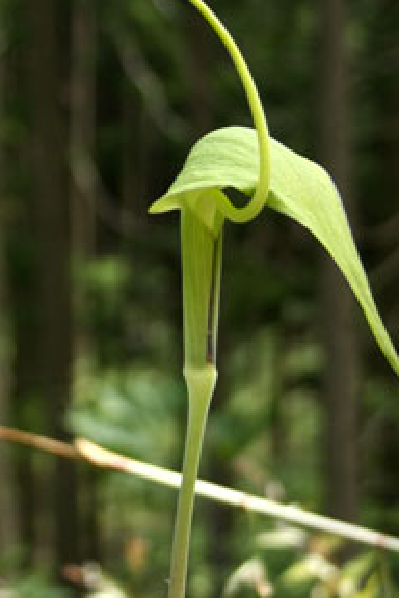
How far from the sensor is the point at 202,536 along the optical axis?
30.4ft

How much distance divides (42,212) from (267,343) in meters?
15.9

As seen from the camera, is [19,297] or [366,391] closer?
[366,391]

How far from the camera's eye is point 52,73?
1066cm

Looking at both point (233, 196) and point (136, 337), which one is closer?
point (233, 196)

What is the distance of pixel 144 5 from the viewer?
46.5 ft

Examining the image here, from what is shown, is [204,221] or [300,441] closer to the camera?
[204,221]

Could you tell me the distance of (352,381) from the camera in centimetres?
895

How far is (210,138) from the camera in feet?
2.60

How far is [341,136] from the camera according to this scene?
8.66 meters

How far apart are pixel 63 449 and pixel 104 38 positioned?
783 inches

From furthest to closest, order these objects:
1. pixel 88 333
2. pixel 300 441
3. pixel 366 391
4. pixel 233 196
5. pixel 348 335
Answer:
pixel 300 441, pixel 88 333, pixel 366 391, pixel 348 335, pixel 233 196

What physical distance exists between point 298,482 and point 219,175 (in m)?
13.9

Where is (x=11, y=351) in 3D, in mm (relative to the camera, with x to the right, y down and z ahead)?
(-2922, 822, 17438)

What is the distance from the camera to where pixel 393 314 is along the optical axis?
43.5 feet

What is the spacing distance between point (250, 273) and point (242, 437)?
631 cm

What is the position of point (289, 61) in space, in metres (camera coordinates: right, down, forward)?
(1.09, -2.87, 13.58)

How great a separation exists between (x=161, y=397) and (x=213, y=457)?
2463 mm

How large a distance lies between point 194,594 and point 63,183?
4.03 metres

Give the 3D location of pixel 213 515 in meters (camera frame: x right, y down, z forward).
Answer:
(0.10, 1.61, 8.34)

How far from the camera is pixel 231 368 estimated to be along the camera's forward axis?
11.8 meters

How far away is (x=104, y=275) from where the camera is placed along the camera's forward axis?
16.7 meters

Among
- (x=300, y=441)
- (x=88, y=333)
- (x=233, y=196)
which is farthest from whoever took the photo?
(x=300, y=441)
